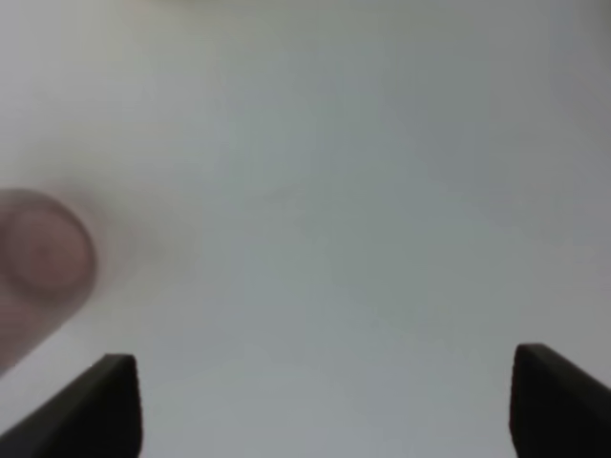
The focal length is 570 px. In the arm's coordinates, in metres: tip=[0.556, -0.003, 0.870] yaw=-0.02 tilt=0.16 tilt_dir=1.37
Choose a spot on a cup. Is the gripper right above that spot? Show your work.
Cup: at (43, 252)
Spot straight below the gripper: (302, 226)
Gap right in the image ~ -0.116 m
Gap up in the image ~ -0.009 m
Image right, in the arm's axes = (cos(yaw), sin(yaw)) = (cos(-0.02), sin(-0.02)) = (1.000, -0.020)
Image up, in the arm's axes = (-sin(yaw), cos(yaw)) = (0.020, 1.000)
Move = gap right * image right + gap up * image up = -0.116 * (1.000, -0.020) + (-0.009) * (0.020, 1.000) = (-0.116, -0.007) m
New position = tip + move = (0.556, -0.003) + (-0.116, -0.007) = (0.440, -0.010) m
Distance to move = sqrt((-0.116)**2 + (-0.007)**2) = 0.116 m
Lined up (within 0.02 m)? 0.116 >= 0.02, so no
